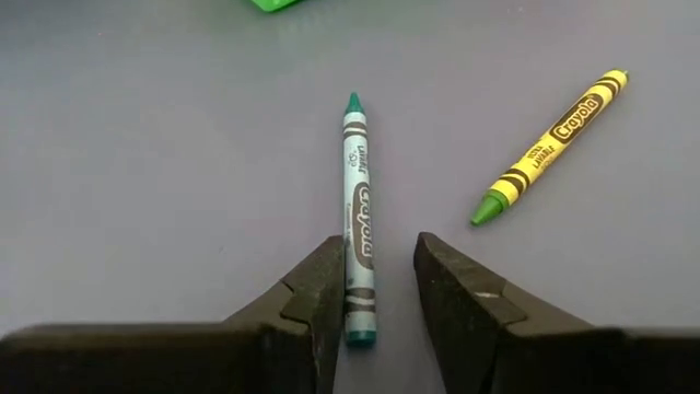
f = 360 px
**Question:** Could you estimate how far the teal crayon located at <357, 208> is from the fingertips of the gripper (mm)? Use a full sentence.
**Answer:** The separation between the fingertips and the teal crayon located at <357, 208> measures 17 mm.

